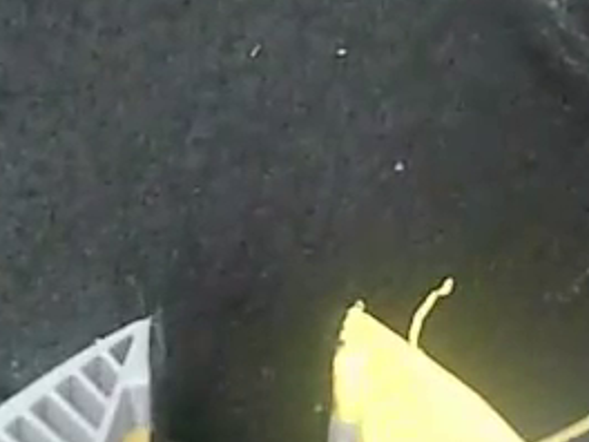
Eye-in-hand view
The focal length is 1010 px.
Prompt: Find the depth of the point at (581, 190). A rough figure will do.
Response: Approx. 0.15 m.

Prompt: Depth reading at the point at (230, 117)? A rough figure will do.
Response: Approx. 0.14 m.

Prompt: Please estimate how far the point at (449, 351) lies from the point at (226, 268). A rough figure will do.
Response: Approx. 0.03 m.

